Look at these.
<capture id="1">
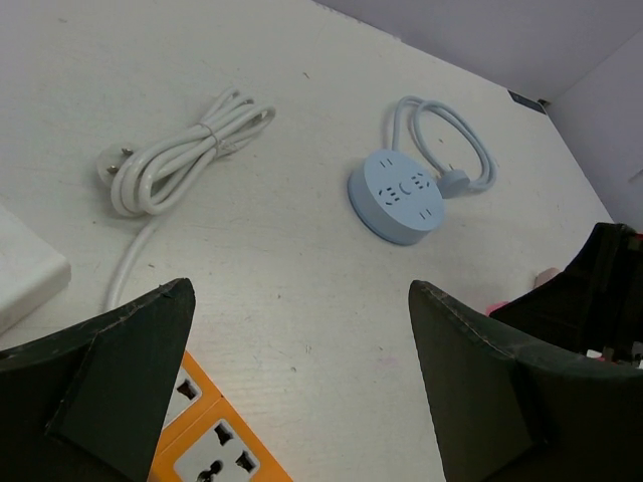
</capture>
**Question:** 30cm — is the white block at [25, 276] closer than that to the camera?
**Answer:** yes

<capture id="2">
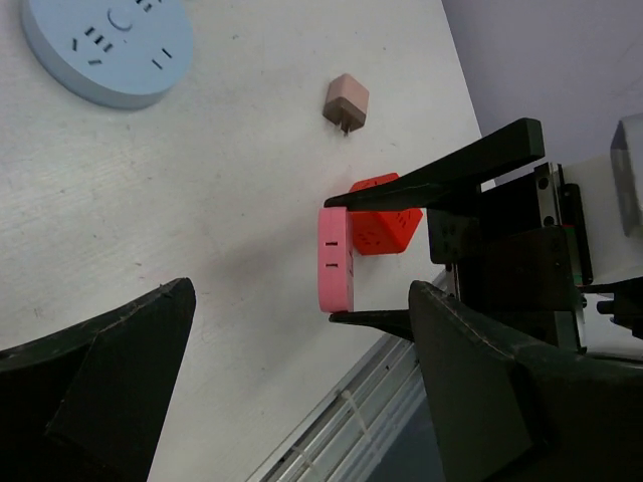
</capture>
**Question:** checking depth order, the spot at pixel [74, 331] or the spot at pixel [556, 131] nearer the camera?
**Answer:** the spot at pixel [74, 331]

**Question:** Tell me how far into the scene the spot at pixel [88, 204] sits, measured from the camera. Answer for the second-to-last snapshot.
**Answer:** Close to 27.0cm.

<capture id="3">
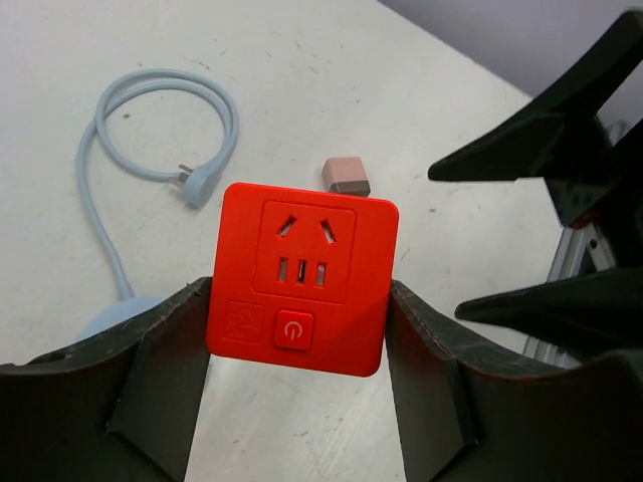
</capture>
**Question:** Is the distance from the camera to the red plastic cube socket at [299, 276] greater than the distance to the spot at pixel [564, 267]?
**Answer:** no

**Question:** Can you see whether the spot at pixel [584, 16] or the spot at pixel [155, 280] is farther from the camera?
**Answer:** It would be the spot at pixel [584, 16].

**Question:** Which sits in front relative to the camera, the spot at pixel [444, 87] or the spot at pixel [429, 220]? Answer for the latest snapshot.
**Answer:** It's the spot at pixel [429, 220].

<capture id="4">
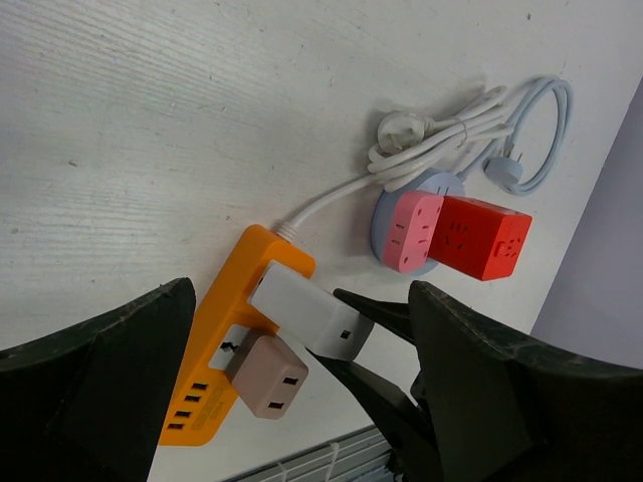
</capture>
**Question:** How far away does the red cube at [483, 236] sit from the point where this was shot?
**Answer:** The red cube at [483, 236] sits about 32.5cm away.

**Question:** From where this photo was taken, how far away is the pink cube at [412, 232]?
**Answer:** 30.4cm from the camera.

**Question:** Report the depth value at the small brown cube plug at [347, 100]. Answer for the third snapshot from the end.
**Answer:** It's about 40.2cm away.

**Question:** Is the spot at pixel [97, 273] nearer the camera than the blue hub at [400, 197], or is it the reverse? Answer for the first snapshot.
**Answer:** the spot at pixel [97, 273]

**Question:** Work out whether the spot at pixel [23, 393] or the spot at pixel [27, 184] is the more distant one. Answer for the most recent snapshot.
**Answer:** It's the spot at pixel [27, 184].

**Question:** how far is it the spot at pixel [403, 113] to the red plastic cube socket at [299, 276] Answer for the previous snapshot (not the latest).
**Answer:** Somewhere around 42.6cm.

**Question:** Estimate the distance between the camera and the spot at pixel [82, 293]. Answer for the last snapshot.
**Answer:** 22.4cm from the camera.

